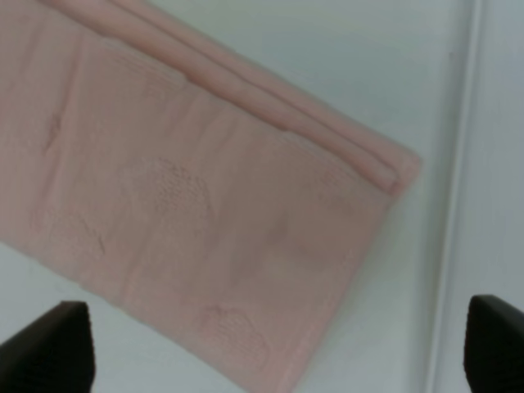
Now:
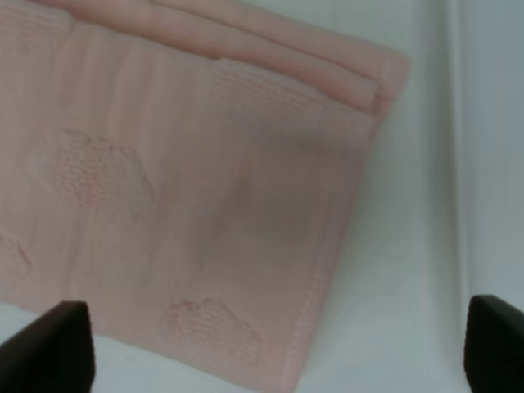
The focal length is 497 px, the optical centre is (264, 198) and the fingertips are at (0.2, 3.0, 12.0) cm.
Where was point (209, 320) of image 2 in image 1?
[232, 326]
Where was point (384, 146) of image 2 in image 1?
[392, 221]
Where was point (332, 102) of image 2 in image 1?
[362, 179]
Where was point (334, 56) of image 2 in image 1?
[367, 145]
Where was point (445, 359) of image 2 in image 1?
out of view
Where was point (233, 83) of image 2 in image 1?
[292, 150]
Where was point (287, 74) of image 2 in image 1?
[332, 152]
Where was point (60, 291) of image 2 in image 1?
[121, 279]
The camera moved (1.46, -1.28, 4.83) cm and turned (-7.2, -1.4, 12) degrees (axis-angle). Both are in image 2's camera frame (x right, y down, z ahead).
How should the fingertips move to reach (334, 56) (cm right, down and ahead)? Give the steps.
Match in image 1: (367, 145)
Lens distortion: too large to triangulate
Estimated depth ~ 17.2 cm
Right of the camera = (x - centre x) * depth / focal length = (334 - 264) * 17.2 / 497 = 2.4 cm
Down from the camera = (y - centre y) * depth / focal length = (56 - 198) * 17.2 / 497 = -4.9 cm
Offset = (right, down, depth) - fingertips = (2.4, -4.9, 17.2) - (0.2, 3.0, 12.0) = (2.2, -7.9, 5.2) cm
Between the fingers? no
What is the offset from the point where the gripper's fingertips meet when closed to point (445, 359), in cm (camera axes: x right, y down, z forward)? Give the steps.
Match in image 1: out of view, so can't triangulate
Estimated depth ~ 20.0 cm
Right of the camera = (x - centre x) * depth / focal length = (445 - 264) * 20.0 / 497 = 7.3 cm
Down from the camera = (y - centre y) * depth / focal length = (359 - 198) * 20.0 / 497 = 6.5 cm
Offset = (right, down, depth) - fingertips = (7.3, 6.5, 20.0) - (0.2, 3.0, 12.0) = (7.1, 3.5, 8.0) cm
Between the fingers? no
